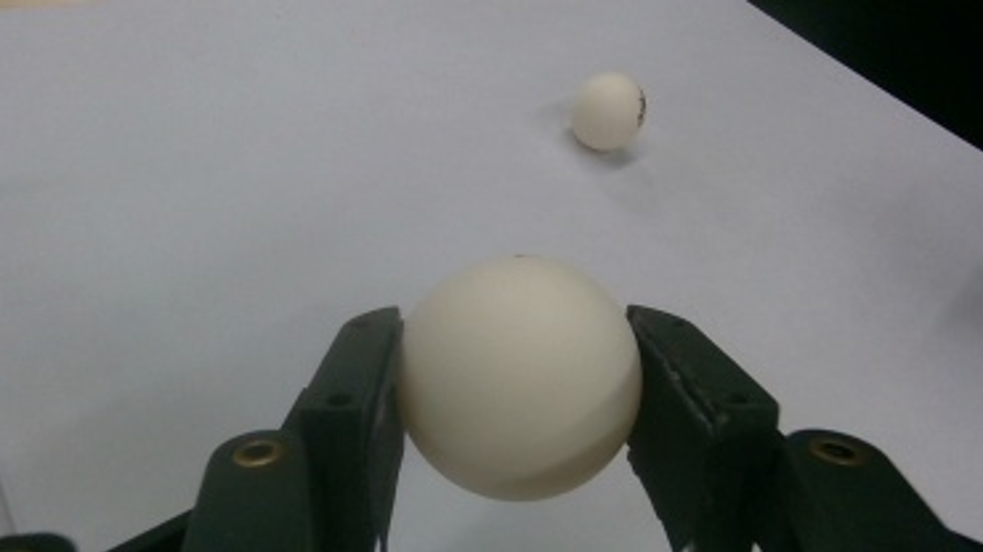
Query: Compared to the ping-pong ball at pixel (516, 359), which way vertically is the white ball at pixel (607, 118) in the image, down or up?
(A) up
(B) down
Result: A
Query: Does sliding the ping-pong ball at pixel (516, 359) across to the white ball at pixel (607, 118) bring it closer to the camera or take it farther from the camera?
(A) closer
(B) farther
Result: B
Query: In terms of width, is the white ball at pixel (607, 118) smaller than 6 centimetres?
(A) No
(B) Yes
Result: B
